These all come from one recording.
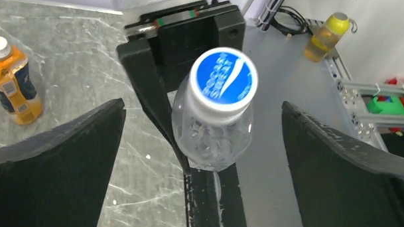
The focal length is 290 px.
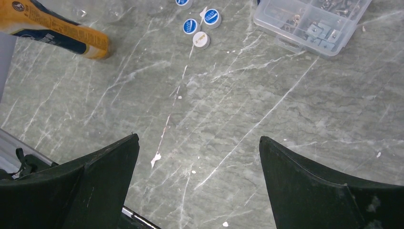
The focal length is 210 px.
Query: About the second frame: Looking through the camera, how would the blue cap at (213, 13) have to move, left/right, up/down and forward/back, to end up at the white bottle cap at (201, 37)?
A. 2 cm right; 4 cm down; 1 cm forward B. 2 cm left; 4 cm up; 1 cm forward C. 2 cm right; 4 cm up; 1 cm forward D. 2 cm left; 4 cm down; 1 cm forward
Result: D
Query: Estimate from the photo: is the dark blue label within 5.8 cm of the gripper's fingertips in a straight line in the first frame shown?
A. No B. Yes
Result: B
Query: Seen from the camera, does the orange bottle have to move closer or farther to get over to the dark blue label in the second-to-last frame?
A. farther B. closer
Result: B
